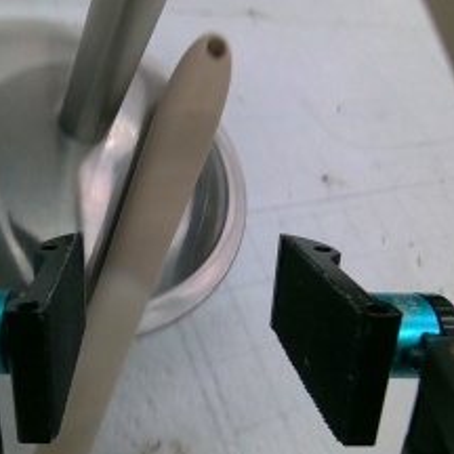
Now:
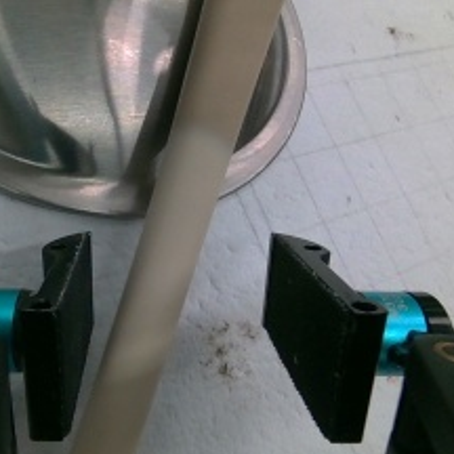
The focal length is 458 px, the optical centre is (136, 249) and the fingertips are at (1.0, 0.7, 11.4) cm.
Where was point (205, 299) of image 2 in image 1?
[142, 417]
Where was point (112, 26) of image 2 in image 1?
[81, 180]
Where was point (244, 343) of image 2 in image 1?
out of view
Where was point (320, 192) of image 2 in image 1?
[254, 321]
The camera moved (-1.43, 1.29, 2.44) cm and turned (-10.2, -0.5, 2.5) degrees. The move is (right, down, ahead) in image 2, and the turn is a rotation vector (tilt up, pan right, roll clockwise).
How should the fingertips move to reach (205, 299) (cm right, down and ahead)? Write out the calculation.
Same point in image 1: (142, 417)
Lens distortion: small
Without the rotation = (142, 417) rotated by (10.2, 0.5, -2.5) degrees = (151, 329)
Parallax in x = 151 - 205 = -54 px
Pixels from centre = 151 - 136 = 15 px
Depth = (focal length × move right - pixels from centre × move ahead) / parallax = (458 × (-1.43) - 15 × 2.44) / (-54) = (-654.94 - 36.6) / (-54) = -691.54 / (-54) = 12.8 cm
Right of the camera = (x - centre x) × depth / focal length = (205 - 136) × 12.8 / 458 = 1.9 cm
Down from the camera = (y - centre y) × depth / focal length = (299 - 249) × 12.8 / 458 = 1.4 cm
Offset = (right, down, depth) - fingertips = (1.9, 1.4, 12.8) - (1.0, 0.7, 11.4) = (0.9, 0.7, 1.4) cm
Would the fingertips close on that exact spot? maybe
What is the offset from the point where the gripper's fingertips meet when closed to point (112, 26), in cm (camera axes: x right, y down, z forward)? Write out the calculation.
Same point in image 1: (81, 180)
Lens distortion: small
Without the rotation = (81, 180) rotated by (10.2, 0.5, -2.5) degrees = (78, 96)
Parallax in y = 96 - 26 = 70 px
Pixels from centre = 96 - 249 = -153 px
Depth = (focal length × move down - pixels from centre × move ahead) / parallax = (458 × 1.29 - (-153) × 2.44) / 70 = (590.82 - (-373.32)) / 70 = 964.14 / 70 = 13.8 cm
Right of the camera = (x - centre x) × depth / focal length = (112 - 136) × 13.8 / 458 = -0.7 cm
Down from the camera = (y - centre y) × depth / focal length = (26 - 249) × 13.8 / 458 = -6.7 cm
Offset = (right, down, depth) - fingertips = (-0.7, -6.7, 13.8) - (1.0, 0.7, 11.4) = (-1.7, -7.4, 2.4) cm
Would the fingertips close on that exact spot? no
